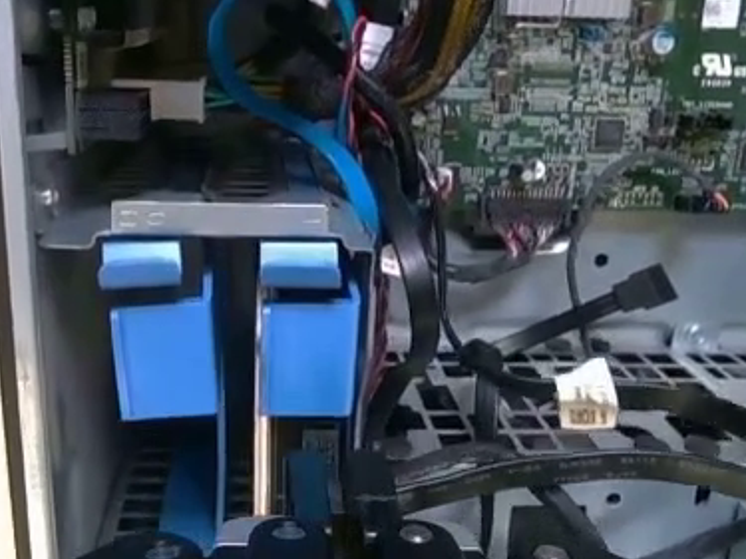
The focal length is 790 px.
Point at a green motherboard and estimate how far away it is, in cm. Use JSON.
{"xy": [745, 70], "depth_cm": 28.7}
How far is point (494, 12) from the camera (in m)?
0.280
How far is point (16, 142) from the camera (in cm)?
14.2
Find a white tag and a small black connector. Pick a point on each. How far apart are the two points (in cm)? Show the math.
White tag: at (585, 388), depth ≈ 19.9 cm
Small black connector: at (649, 289), depth ≈ 27.7 cm
Offset in the image plane ≈ 5.8 cm
Depth offset = 27.7 - 19.9 = 7.8 cm
Distance = √(offset in the image plane² + depth offset²) = √(5.8² + 7.8²) = 9.7 cm
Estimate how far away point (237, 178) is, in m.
0.195
